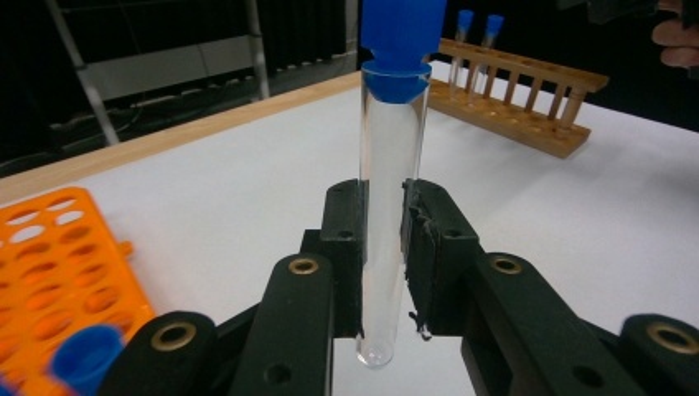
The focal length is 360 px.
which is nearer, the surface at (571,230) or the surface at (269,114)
the surface at (571,230)

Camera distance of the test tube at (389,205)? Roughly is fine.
around 82 mm

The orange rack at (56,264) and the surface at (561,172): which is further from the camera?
the surface at (561,172)

